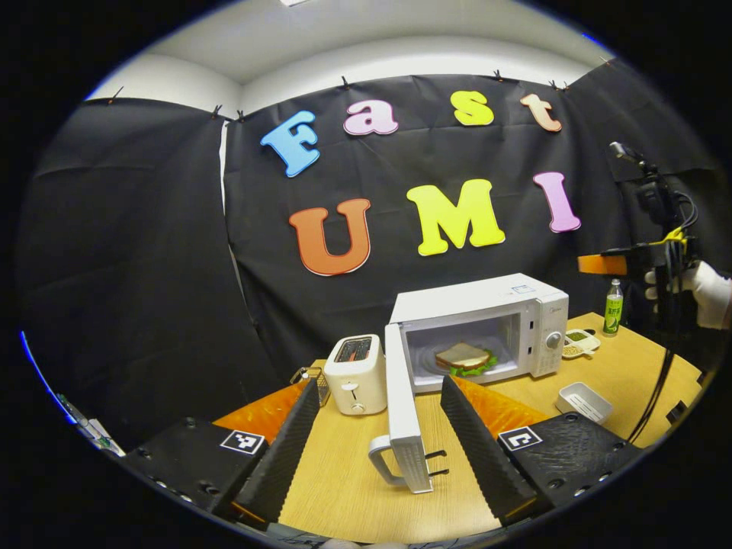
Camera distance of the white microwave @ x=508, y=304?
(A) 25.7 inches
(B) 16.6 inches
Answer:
(B)
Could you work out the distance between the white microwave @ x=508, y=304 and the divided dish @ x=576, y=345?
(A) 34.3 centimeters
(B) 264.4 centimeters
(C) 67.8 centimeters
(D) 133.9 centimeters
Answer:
(A)
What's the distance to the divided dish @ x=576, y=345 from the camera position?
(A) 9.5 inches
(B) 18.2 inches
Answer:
(B)
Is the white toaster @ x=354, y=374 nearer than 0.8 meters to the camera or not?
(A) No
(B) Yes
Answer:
(B)
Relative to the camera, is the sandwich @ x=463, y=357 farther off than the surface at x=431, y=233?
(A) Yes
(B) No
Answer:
(B)
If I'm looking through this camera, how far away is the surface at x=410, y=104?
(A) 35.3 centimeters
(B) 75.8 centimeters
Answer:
(B)
